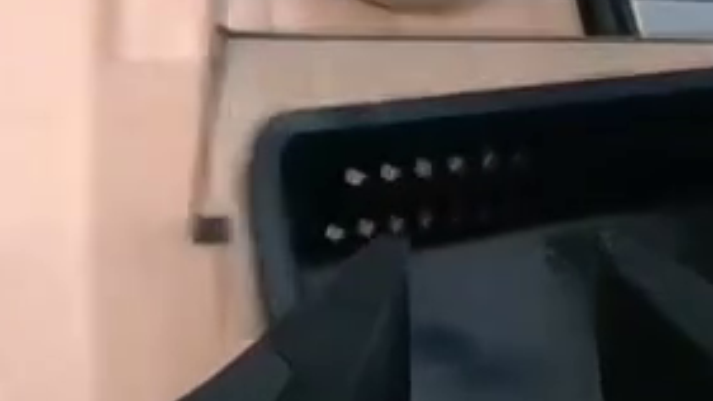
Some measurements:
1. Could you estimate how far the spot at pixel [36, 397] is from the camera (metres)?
That's 0.319 metres.
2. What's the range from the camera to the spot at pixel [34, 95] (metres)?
It's 0.355 metres away.
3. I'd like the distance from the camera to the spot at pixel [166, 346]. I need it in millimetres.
Close to 335 millimetres.
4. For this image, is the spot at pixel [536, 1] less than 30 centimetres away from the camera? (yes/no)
No
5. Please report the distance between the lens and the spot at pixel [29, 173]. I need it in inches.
Roughly 13.5 inches.
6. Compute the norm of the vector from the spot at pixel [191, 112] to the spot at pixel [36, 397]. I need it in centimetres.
~12.9 centimetres
